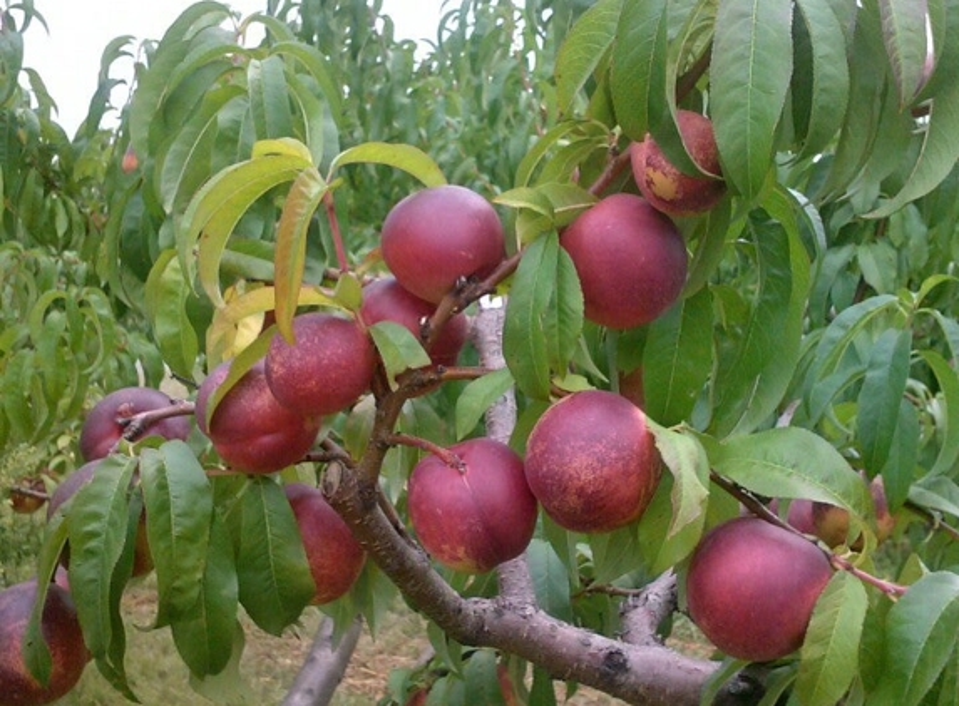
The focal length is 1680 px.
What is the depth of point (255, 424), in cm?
80.5
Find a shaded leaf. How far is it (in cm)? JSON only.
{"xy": [792, 467], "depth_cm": 75.2}
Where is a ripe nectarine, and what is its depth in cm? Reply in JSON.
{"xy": [593, 462], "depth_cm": 73.0}
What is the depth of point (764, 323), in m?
0.815
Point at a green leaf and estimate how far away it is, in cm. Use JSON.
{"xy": [765, 335], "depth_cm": 81.3}
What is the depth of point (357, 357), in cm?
76.8
